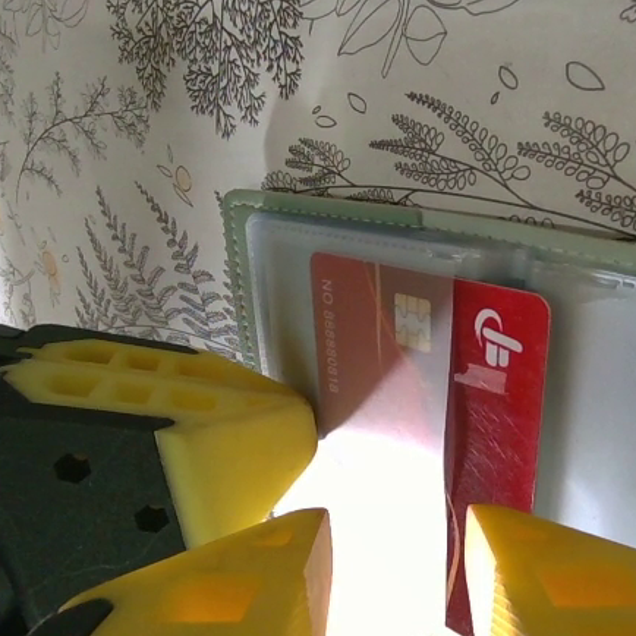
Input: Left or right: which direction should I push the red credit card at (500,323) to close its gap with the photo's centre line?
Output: left
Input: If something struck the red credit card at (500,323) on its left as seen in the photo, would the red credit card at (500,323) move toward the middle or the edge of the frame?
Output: the edge
